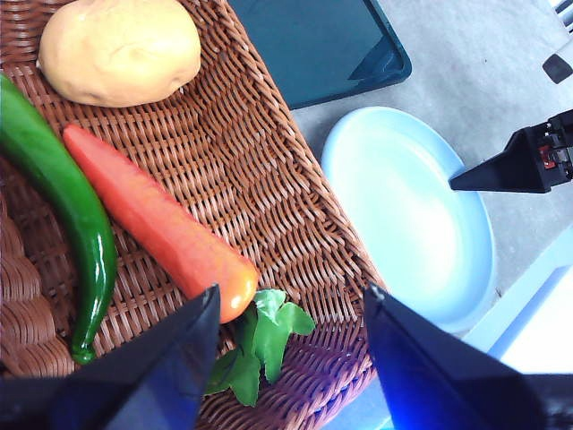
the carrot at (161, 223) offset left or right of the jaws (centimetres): left 7.3
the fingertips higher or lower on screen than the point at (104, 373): higher
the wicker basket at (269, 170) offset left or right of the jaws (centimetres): left 1.7
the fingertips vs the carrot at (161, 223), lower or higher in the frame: lower
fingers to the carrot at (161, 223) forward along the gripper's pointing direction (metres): 0.102
